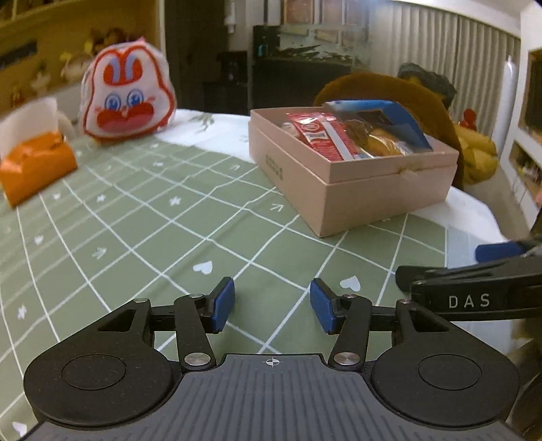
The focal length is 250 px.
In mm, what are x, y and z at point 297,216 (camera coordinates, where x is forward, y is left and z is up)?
(236, -24, 7)

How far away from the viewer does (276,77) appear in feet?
6.483

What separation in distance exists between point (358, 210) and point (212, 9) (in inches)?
111.15

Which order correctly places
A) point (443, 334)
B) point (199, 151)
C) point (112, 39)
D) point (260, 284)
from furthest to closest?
point (112, 39)
point (199, 151)
point (260, 284)
point (443, 334)

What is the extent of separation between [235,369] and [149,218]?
0.214 meters

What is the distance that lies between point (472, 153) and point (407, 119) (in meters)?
1.652

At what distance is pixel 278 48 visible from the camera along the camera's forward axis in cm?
193.6

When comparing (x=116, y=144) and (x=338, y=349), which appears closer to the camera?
(x=338, y=349)

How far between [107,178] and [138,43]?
12.25 inches

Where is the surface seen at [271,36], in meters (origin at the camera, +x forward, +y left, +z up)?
(1.849, 0.000, 1.702)

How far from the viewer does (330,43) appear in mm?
1709

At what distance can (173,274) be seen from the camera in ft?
0.581

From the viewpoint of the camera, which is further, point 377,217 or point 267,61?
point 267,61

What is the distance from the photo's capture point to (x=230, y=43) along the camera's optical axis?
6.564 feet

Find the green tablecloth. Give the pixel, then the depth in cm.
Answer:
(142, 216), 23.5 cm

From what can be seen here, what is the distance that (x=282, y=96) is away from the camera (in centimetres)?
205.7

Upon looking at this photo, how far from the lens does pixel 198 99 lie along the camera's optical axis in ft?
7.303

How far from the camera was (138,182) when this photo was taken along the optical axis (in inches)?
11.61
